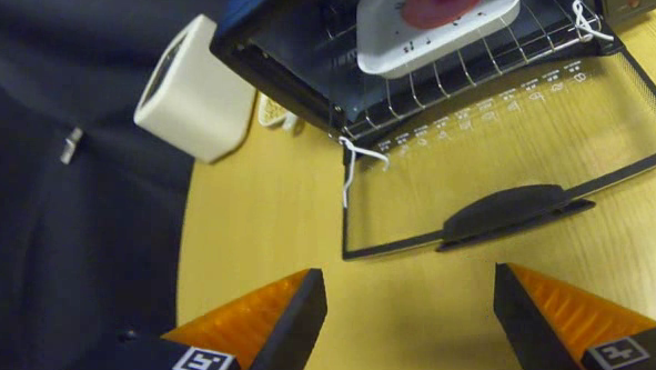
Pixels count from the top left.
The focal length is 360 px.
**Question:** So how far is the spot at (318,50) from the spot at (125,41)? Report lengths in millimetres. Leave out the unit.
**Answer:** 576

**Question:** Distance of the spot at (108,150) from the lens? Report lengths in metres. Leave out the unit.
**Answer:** 0.708

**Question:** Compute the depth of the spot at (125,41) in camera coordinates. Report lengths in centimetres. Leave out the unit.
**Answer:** 64.8

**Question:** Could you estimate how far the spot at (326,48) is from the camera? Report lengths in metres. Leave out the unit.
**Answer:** 0.348

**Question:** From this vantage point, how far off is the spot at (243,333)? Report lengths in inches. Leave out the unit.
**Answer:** 4.3

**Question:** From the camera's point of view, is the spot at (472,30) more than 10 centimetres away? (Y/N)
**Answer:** Y.

